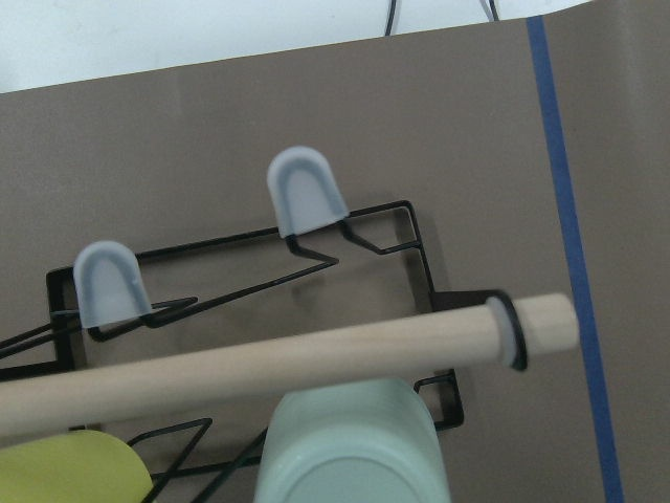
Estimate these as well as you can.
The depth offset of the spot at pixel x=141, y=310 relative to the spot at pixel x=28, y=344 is -0.16 metres.
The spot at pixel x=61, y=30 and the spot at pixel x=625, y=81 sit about 0.46 metres from each other.
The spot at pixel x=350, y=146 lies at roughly 0.31 metres from the camera.
